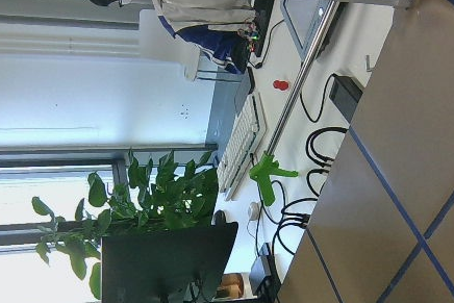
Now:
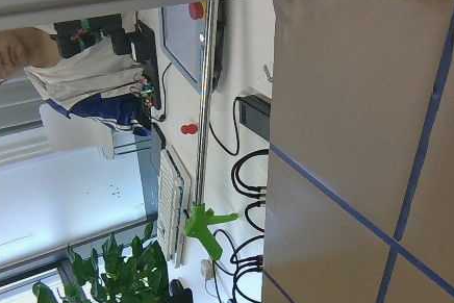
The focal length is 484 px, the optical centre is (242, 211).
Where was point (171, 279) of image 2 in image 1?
[217, 209]
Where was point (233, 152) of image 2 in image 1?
[313, 119]
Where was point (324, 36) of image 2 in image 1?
[425, 58]
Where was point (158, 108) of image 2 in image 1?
[258, 56]
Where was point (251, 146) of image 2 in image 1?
[331, 120]
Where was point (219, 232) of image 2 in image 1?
[276, 183]
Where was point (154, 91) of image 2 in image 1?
[260, 39]
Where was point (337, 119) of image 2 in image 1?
[412, 127]
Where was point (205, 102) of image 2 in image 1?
[305, 69]
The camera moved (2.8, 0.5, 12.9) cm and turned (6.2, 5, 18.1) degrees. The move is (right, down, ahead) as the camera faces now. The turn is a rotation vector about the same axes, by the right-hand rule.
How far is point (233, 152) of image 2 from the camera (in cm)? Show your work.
Match in image 1: (313, 119)
Lens distortion: small
Corrected for the turn = (313, 119) rotated by (-6.2, -5, -18.1) degrees = (247, 162)
Parallax in x = 247 − 233 = 14 px
Pixels from centre = 247 − 242 = 5 px
Depth = (focal length × move right − pixels from centre × move ahead) / parallax = (484 × 2.8 − 5 × 12.9) / 14 = (1355.2 − 64.5) / 14 = 1290.7 / 14 = 92.2 cm
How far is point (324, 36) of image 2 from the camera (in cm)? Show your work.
Match in image 1: (425, 58)
Lens distortion: small
Corrected for the turn = (425, 58) rotated by (-6.2, -5, -18.1) degrees = (329, 76)
Parallax in y = 76 − 36 = 40 px
Pixels from centre = 76 − 211 = -135 px
Depth = (focal length × move down − pixels from centre × move ahead) / parallax = (484 × 0.5 − (-135) × 12.9) / 40 = (242 − (-1741.5)) / 40 = 1983.5 / 40 = 49.6 cm
